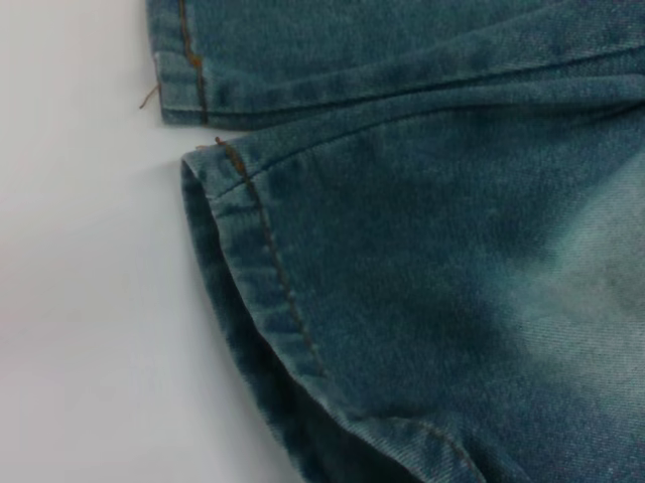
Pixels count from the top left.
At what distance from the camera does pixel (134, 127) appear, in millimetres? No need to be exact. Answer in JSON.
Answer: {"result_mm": 229}
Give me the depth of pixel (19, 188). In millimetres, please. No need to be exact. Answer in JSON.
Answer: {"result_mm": 225}
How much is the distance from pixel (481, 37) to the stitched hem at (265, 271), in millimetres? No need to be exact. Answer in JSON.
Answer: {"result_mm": 109}
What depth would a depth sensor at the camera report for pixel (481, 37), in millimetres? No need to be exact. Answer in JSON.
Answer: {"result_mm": 211}
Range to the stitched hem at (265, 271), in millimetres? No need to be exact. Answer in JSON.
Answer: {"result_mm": 216}
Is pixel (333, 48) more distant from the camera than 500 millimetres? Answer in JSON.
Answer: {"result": false}
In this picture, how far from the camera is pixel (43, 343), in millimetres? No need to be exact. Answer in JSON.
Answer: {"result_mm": 215}
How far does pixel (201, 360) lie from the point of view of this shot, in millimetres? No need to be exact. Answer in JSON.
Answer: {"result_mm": 214}
